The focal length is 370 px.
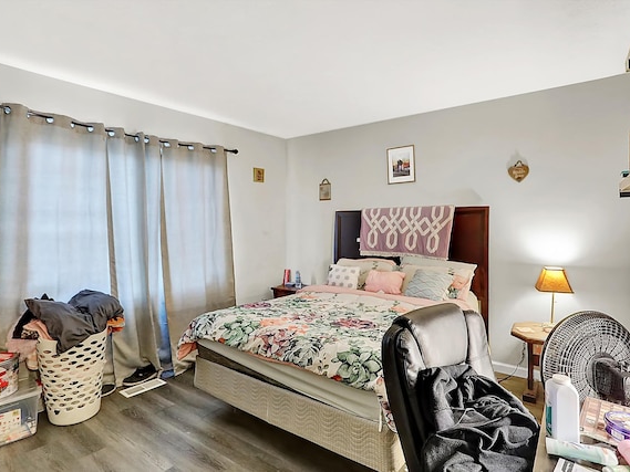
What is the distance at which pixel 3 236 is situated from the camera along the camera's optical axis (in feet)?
8.19

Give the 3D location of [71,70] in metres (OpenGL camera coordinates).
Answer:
(-1.80, 1.23, -2.68)

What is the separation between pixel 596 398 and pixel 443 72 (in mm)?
2404

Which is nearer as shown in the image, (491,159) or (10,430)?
(10,430)

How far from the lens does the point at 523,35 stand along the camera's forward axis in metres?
2.30

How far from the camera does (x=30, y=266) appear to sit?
263 cm

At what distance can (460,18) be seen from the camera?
209 centimetres

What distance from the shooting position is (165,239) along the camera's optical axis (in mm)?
3463

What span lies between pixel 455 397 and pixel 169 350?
306cm

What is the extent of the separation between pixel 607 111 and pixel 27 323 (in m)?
4.58

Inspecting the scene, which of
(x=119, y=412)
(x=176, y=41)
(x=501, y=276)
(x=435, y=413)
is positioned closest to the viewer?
(x=435, y=413)

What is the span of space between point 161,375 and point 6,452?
1.24m

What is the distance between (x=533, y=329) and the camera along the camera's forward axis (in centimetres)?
298

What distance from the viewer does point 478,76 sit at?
292cm

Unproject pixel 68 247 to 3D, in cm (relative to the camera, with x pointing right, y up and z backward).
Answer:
(-194, -9, -284)

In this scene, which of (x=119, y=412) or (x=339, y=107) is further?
(x=339, y=107)

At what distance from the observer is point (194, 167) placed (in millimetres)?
3730

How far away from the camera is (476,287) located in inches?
140

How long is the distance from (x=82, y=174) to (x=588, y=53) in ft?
12.4

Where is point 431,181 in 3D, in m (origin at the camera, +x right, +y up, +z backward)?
(1.18, 0.56, -3.85)

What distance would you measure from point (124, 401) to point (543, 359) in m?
2.91

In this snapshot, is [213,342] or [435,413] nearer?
[435,413]

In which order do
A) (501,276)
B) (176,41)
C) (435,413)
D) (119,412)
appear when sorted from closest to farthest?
(435,413) → (176,41) → (119,412) → (501,276)
